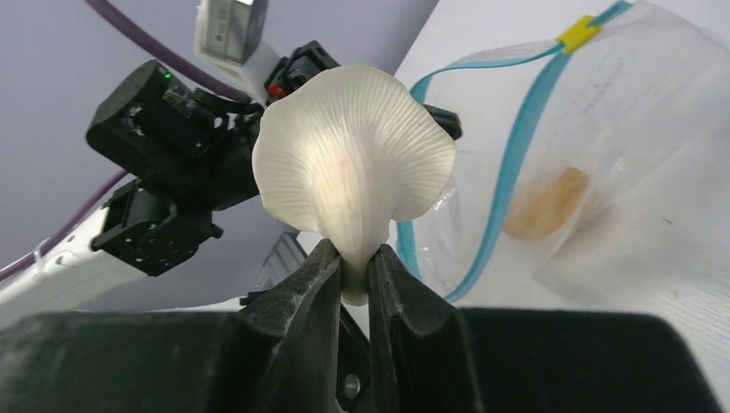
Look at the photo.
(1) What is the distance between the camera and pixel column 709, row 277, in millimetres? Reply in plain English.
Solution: Measured from the camera, pixel column 709, row 277 is 281 mm away.
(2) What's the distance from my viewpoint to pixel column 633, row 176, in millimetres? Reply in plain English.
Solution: Along the camera's viewing axis, pixel column 633, row 176 is 344 mm out.
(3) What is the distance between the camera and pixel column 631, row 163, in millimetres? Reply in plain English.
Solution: From the lens, pixel column 631, row 163 is about 349 mm away.
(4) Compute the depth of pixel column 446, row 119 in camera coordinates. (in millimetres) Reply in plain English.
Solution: Measured from the camera, pixel column 446, row 119 is 259 mm away.
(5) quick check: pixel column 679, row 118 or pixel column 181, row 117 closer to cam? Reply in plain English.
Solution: Pixel column 679, row 118 and pixel column 181, row 117 differ in depth, and the closer of them is pixel column 181, row 117.
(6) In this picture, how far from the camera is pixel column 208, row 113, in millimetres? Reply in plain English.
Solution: The camera sees pixel column 208, row 113 at a depth of 259 mm.
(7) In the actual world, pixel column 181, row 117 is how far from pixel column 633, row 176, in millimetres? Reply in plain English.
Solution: distance from pixel column 181, row 117 to pixel column 633, row 176 is roughly 388 mm
